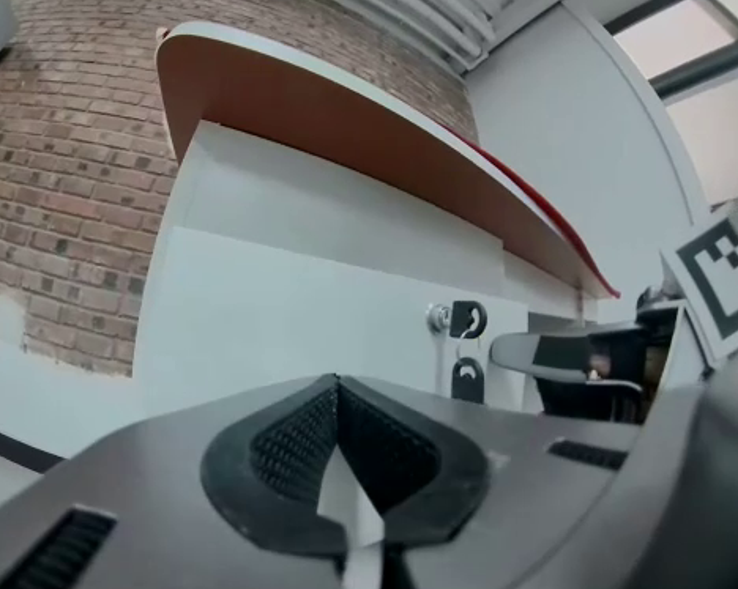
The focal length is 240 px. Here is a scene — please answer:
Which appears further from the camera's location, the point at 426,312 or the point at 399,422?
the point at 426,312

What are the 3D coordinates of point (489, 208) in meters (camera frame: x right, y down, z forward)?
(0.115, -0.077, 0.206)

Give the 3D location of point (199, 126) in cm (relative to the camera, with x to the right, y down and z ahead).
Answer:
(-10.1, -10.0, 9.9)

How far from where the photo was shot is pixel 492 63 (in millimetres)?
1285

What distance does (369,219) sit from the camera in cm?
16.5

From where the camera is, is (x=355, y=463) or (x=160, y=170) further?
(x=160, y=170)

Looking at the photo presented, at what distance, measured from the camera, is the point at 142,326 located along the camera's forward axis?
0.288ft

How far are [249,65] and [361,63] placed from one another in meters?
1.383

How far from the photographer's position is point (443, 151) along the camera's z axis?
0.136 meters

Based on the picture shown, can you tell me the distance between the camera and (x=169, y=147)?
18.69 inches

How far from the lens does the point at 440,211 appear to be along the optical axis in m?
0.212

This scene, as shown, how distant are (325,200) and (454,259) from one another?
13.3 centimetres

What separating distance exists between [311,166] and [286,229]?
0.050 m

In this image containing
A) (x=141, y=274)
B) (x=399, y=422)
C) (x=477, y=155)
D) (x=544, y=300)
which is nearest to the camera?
(x=399, y=422)

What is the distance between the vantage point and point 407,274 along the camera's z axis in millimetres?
182

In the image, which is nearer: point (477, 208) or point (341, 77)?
point (341, 77)

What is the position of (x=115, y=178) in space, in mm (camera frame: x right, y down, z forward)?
(-704, -305, 393)

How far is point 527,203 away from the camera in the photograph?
193 mm

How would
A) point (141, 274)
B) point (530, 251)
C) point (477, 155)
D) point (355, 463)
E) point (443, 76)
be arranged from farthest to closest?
point (443, 76) > point (141, 274) > point (530, 251) > point (477, 155) > point (355, 463)

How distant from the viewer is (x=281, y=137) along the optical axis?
123 mm

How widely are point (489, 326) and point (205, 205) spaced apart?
216mm

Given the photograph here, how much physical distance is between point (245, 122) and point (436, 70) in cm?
204.8

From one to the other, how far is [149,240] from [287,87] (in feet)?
2.191
